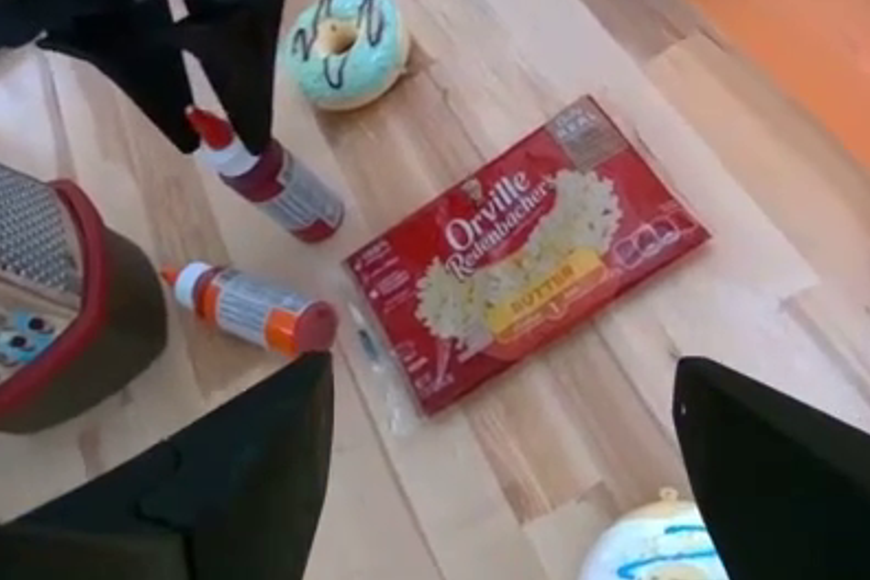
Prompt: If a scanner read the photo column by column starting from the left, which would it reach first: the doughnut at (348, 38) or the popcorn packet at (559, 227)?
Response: the doughnut

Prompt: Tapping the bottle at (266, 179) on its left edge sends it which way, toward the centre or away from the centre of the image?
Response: toward the centre

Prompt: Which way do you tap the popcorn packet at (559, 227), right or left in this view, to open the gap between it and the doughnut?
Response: right

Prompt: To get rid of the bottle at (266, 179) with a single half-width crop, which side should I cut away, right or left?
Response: left

